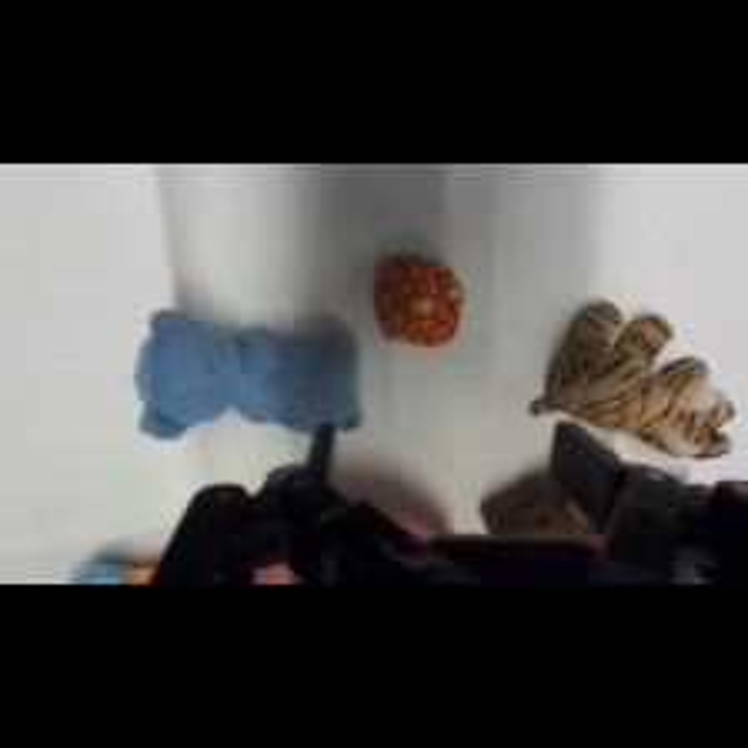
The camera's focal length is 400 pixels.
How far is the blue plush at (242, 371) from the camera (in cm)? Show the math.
Real span ≈ 13.9 cm
Edges: (137, 377), (354, 366)
Span in pixels = √((354 − 137)² + (377 − 366)²) = 217 px
Depth = focal length × real span / span in pixels = 400 × 13.9 / 217 = 25.6 cm
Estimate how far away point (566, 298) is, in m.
0.326
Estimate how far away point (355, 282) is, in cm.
31.6
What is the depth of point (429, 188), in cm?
30.4
